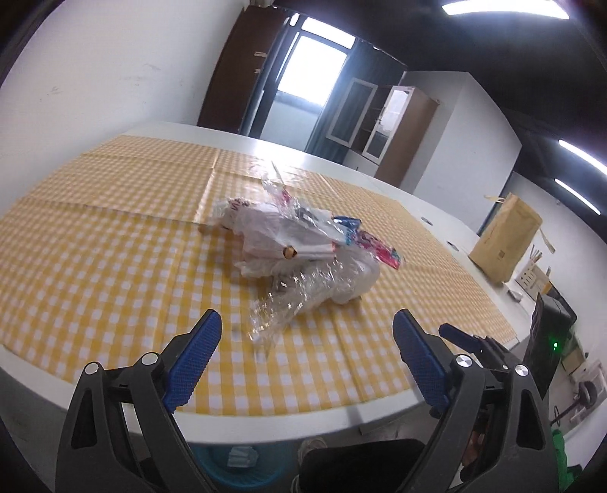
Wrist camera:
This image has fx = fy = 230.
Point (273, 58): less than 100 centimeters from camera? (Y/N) N.
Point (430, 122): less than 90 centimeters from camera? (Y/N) N.
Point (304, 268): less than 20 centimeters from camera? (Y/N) N.
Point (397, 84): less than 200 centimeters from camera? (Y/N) N.
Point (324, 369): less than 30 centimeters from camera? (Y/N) Y.
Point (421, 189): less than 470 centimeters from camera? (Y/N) Y.
